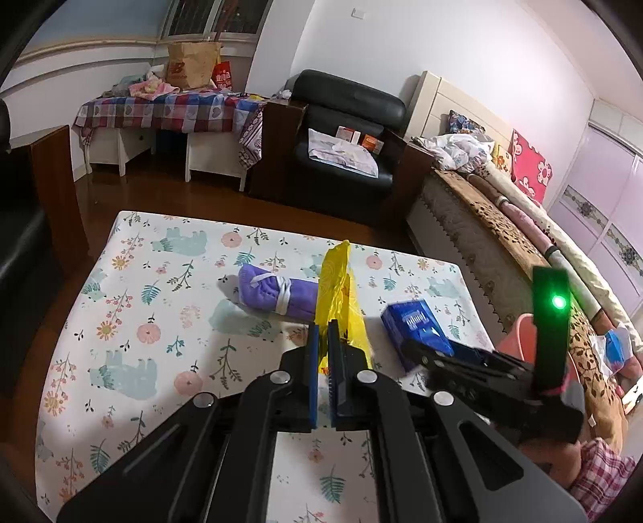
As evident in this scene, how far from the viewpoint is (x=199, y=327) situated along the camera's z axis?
0.635 ft

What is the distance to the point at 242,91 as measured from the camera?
4.705ft

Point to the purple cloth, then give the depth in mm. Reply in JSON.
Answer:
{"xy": [274, 293], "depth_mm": 220}

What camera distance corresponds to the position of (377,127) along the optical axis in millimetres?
1452

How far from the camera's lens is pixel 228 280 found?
0.24 meters

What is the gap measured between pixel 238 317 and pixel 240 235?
107 mm

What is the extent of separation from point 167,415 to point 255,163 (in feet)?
3.92

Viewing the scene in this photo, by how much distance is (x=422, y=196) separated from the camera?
1262mm

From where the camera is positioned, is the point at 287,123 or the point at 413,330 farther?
the point at 287,123

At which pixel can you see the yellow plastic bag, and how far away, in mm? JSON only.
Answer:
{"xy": [336, 290], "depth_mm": 145}

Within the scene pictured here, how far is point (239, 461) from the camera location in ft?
0.13

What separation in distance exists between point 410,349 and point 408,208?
4.176 ft

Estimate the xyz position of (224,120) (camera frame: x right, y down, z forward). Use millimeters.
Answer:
(-490, -723, 1009)

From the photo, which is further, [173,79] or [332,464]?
[173,79]

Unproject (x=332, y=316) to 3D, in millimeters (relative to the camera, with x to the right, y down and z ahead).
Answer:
(6, 28, 134)

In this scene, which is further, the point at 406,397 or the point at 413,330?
the point at 413,330

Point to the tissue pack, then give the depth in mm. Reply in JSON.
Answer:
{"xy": [414, 330], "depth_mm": 222}

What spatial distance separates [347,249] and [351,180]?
1091 mm

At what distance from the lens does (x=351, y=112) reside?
1.40 meters

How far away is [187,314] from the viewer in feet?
0.65
